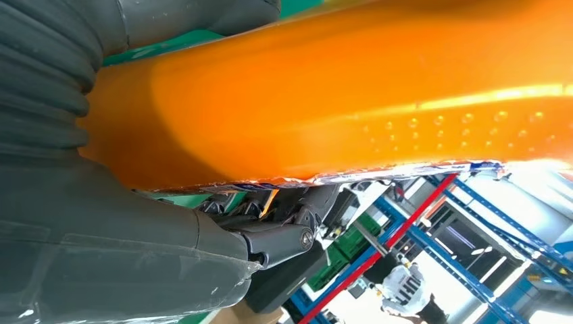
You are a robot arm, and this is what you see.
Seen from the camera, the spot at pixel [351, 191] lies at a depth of 890 millimeters.
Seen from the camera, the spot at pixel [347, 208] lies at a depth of 893 millimeters.
